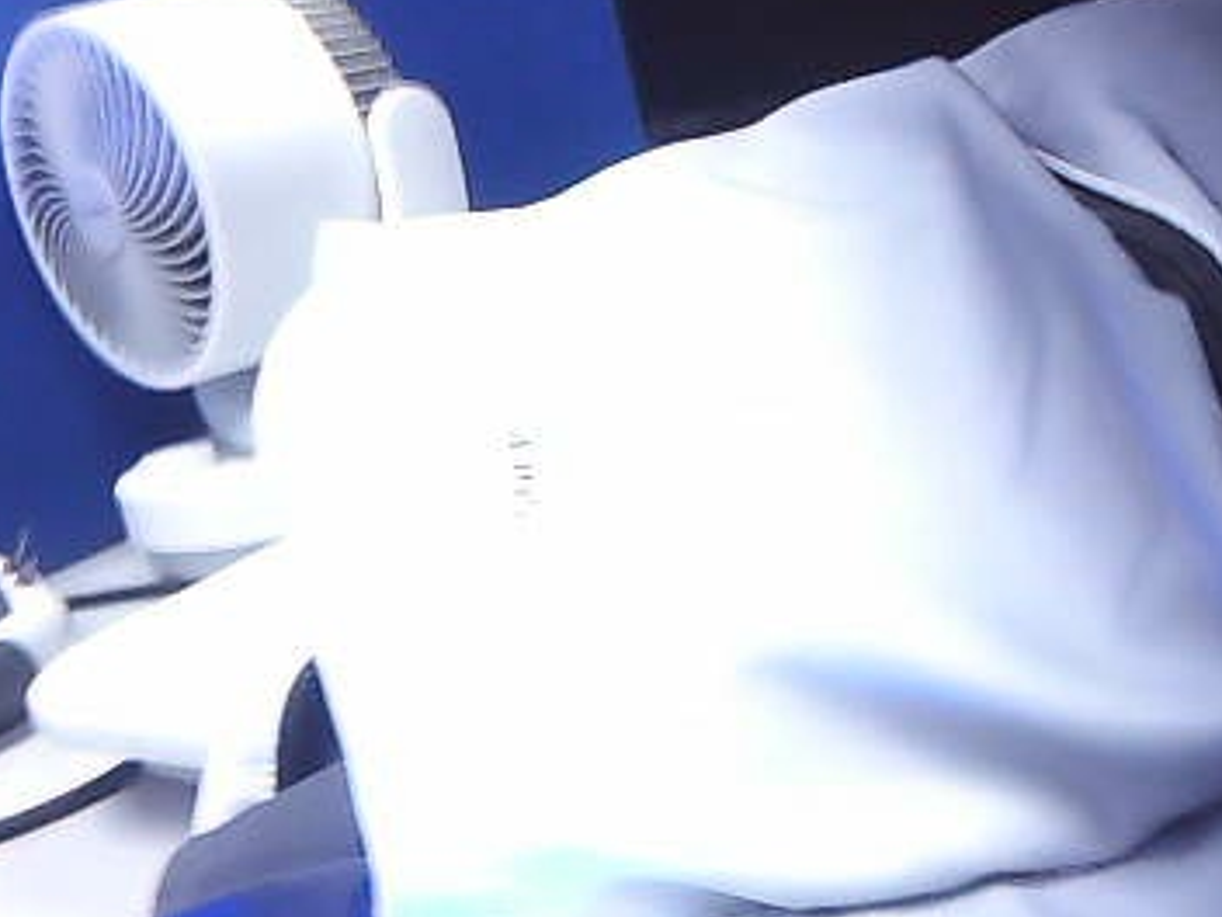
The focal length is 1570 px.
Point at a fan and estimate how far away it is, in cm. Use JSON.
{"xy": [189, 123], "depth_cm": 76.9}
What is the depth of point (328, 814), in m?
0.399
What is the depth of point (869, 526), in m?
0.320
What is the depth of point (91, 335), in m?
0.884
